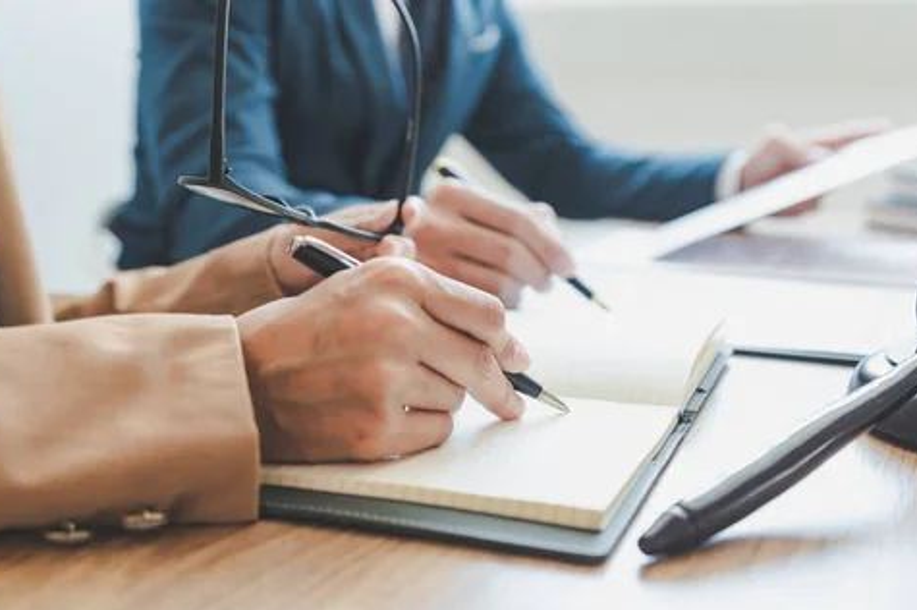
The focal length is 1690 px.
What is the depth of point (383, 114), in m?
1.232
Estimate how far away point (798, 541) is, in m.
0.586
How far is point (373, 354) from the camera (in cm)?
63.2
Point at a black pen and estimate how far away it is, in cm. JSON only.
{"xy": [346, 261], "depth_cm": 69.1}
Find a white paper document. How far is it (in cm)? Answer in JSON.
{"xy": [786, 188], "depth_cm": 104.0}
